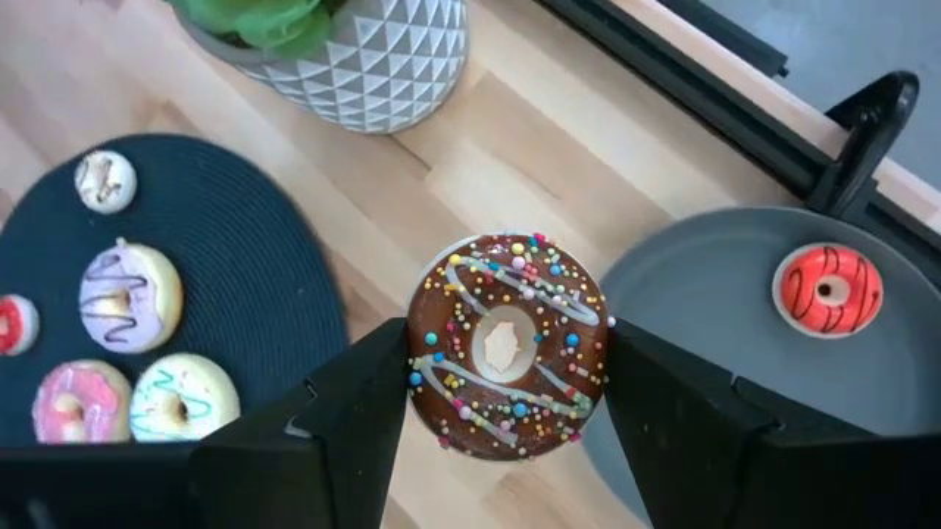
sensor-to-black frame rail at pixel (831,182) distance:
9.6 in
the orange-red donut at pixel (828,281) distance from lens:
9.9 in
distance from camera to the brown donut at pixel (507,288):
3.9 in
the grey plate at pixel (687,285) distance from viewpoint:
11.1 in
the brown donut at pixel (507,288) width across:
1.6 in
